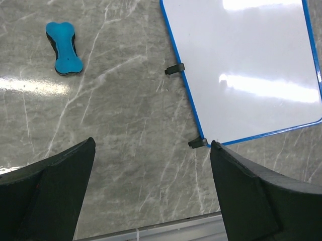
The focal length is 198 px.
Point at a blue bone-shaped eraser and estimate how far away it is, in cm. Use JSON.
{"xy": [64, 48], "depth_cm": 28.1}
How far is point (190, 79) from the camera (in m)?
0.36
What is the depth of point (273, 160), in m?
0.50
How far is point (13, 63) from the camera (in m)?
0.27
